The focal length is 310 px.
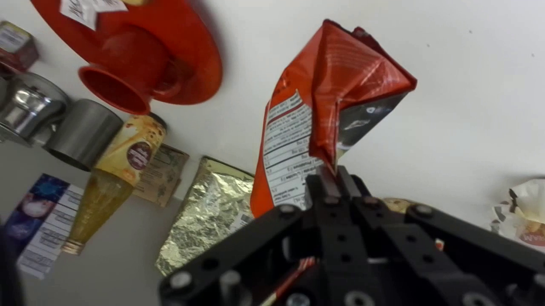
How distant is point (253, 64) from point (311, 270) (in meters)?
0.325

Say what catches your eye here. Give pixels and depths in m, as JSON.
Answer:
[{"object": "orange packet", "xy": [289, 140], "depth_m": 0.183}]

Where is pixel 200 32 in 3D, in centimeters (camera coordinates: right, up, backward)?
(-8.1, 13.6, -35.0)

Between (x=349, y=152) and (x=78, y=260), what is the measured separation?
580 mm

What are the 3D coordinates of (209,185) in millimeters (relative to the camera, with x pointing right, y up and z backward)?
(-136, -68, -666)

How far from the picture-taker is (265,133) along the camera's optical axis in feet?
0.651

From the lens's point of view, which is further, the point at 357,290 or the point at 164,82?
the point at 164,82

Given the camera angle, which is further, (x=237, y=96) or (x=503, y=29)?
(x=237, y=96)

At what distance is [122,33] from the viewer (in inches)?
14.87

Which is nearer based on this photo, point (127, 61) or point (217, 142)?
point (127, 61)

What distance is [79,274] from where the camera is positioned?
62.7 centimetres

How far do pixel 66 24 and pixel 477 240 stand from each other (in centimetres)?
51.7

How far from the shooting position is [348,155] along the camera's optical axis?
490mm

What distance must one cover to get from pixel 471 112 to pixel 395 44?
0.118m

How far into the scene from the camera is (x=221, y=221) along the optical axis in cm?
65.3

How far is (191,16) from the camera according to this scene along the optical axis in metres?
0.333

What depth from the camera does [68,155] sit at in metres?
0.605

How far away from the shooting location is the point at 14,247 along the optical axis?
623mm
